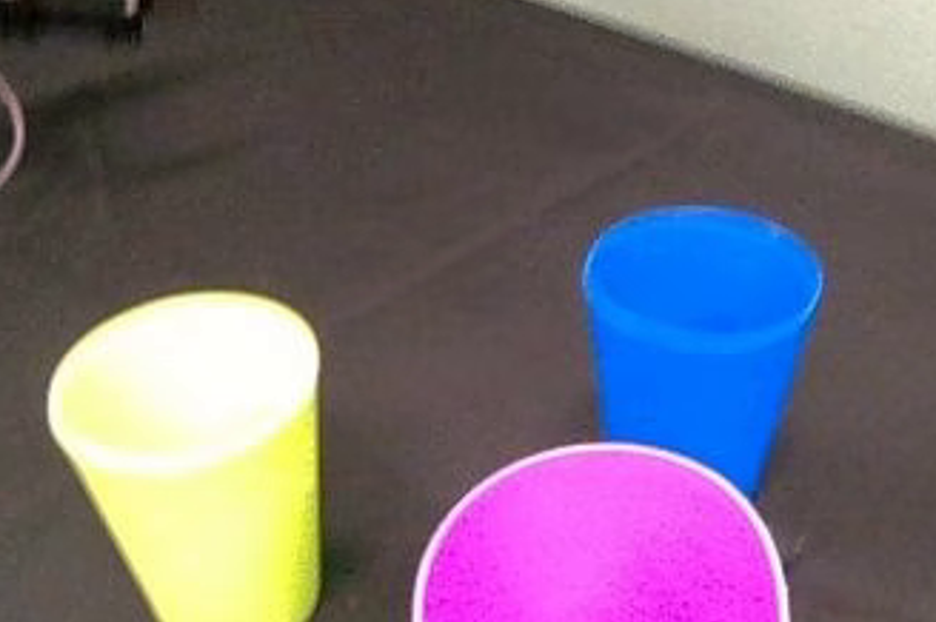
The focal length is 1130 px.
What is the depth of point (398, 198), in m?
0.505
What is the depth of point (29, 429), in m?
0.380
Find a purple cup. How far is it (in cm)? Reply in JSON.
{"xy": [597, 600], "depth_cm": 19.2}
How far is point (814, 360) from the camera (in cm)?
40.7
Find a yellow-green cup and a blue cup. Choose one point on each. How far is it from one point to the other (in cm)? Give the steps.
Yellow-green cup: pixel (186, 395), depth ≈ 29.7 cm
Blue cup: pixel (700, 295), depth ≈ 34.3 cm
Difference across the image ≈ 14.5 cm
Depth difference = 34.3 - 29.7 = 4.6 cm
Total distance = sqrt(difference across the image^2 + depth difference^2) = sqrt(14.5^2 + 4.6^2) = 15.2 cm
